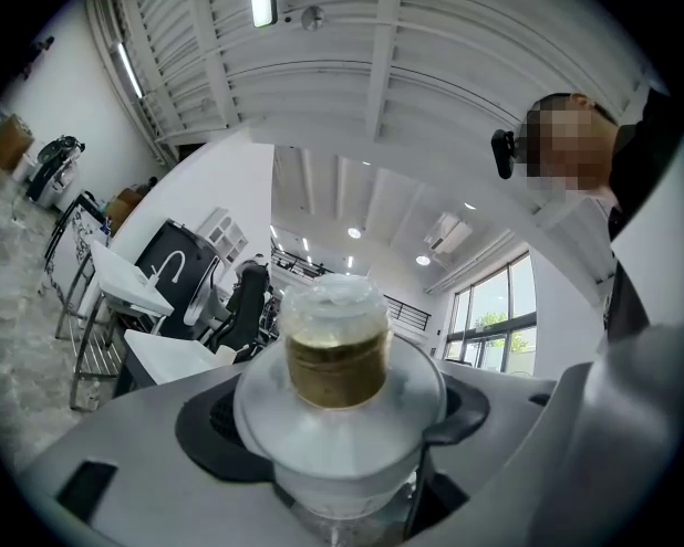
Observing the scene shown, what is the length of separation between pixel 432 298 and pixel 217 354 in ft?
25.46

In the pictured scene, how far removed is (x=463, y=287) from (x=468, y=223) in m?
2.38

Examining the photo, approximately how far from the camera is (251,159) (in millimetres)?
2451

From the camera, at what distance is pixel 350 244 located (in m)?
7.93

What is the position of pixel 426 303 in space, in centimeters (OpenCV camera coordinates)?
(367.1, 128.6, 675.4)

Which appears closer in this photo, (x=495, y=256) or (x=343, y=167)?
(x=495, y=256)

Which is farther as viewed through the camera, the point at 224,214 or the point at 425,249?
the point at 425,249

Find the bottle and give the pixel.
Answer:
(338, 357)

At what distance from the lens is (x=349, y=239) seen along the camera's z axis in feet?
26.04

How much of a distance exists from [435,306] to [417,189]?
15.501ft

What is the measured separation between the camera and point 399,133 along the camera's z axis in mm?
1249

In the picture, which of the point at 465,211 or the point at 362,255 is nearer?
the point at 465,211

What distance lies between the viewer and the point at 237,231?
9.493 ft

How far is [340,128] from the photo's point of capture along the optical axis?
1.33 metres

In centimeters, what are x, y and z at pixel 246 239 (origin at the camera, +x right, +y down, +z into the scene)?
(-203.3, -74.0, 324.1)

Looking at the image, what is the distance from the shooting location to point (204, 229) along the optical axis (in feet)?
7.24

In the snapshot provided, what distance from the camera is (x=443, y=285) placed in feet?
20.51

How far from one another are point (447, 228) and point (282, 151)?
6.41 m
